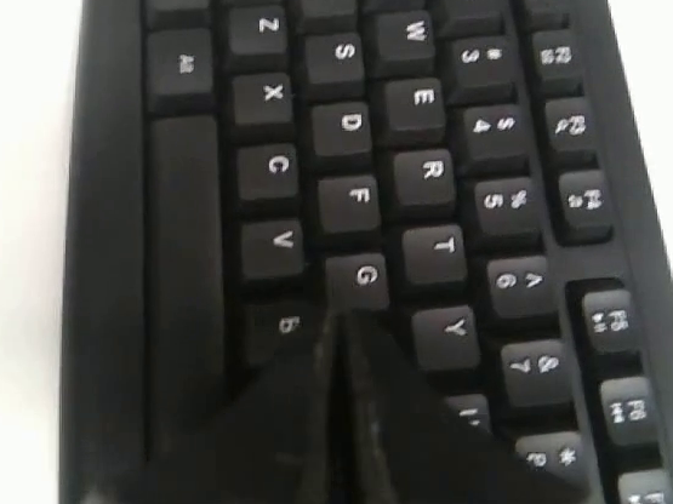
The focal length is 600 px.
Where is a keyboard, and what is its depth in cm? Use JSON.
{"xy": [387, 132], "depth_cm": 15.1}
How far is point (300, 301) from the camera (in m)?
0.140
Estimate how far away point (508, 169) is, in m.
0.152
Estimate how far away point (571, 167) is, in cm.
15.2
